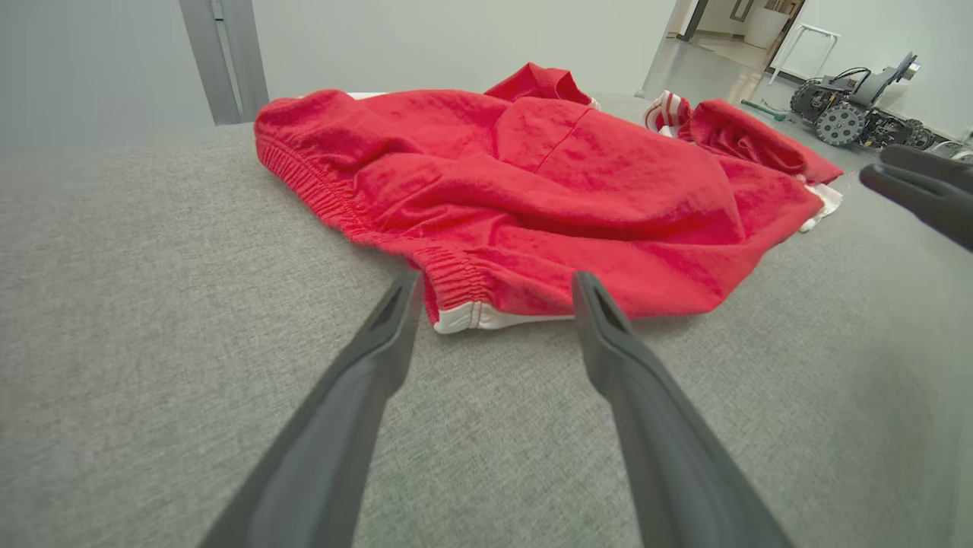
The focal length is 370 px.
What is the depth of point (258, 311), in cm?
15.0
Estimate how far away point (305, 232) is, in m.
0.190
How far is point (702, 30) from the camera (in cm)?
371.2
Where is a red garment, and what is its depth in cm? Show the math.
Position in the image: (521, 191)
Edges: (314, 211), (816, 211)
Apparent span = 816 - 314 = 502 px
Real span: about 28.2 cm
Depth = focal length * real span / apparent span = 370 * 28.2 / 502 = 20.8 cm
